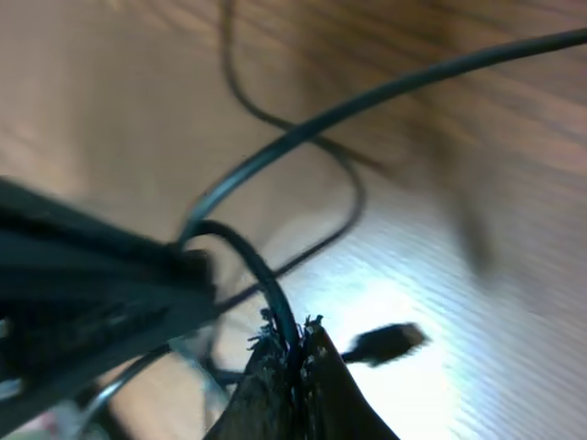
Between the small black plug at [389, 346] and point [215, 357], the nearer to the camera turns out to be the small black plug at [389, 346].
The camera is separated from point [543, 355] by 20.2 centimeters.
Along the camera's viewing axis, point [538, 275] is 20.2 centimeters out.
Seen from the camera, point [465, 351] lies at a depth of 22.2 centimeters.
